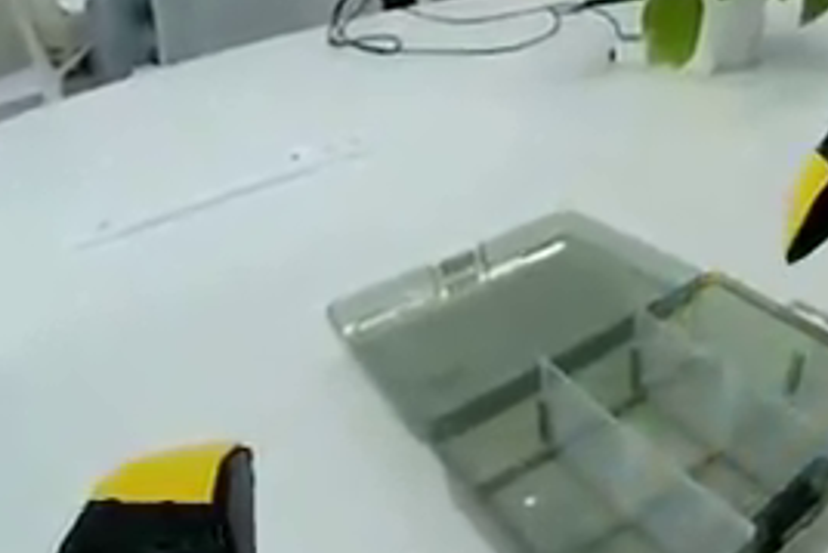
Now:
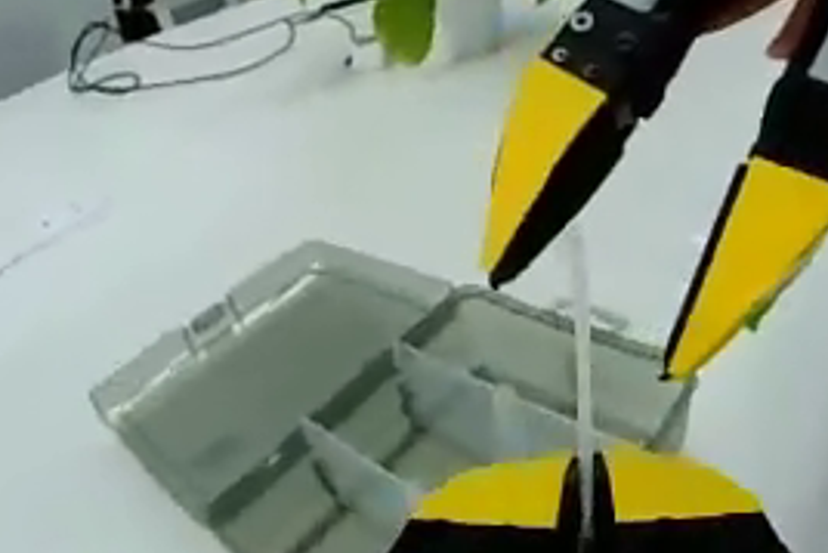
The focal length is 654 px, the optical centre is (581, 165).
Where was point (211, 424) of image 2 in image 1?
[447, 354]
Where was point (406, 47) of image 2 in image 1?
[671, 49]
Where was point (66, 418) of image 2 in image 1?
[298, 327]
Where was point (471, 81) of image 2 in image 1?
[733, 91]
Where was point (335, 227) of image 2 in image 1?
[590, 201]
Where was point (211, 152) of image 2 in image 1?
[471, 119]
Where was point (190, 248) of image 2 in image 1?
[442, 200]
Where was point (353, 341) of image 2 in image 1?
[596, 304]
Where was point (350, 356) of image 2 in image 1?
[592, 317]
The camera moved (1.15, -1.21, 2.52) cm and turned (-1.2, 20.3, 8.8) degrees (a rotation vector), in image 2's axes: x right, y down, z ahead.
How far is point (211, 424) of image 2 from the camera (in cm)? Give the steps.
In image 1: (447, 354)
Lens distortion: too large to triangulate
Estimated depth ≈ 23.0 cm
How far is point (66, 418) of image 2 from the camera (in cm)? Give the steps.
In image 1: (298, 327)
Lens distortion: too large to triangulate
Estimated depth ≈ 24.4 cm
